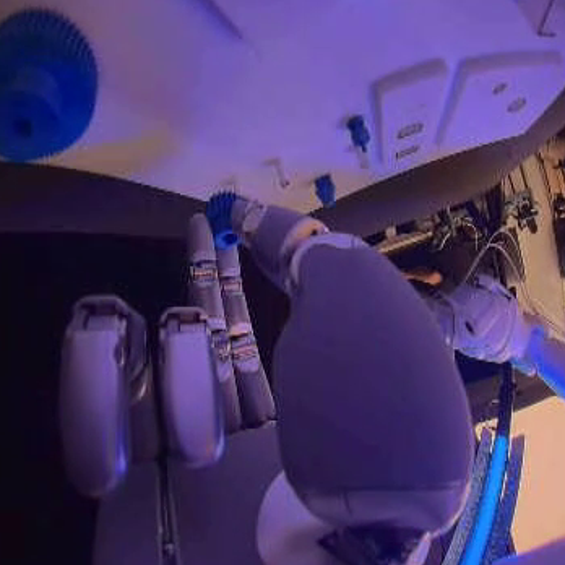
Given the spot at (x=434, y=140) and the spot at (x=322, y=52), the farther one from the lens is the spot at (x=434, y=140).
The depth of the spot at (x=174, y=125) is 0.103 metres.
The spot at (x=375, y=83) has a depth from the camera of 0.111 metres.
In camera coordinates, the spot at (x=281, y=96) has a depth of 0.110 metres.
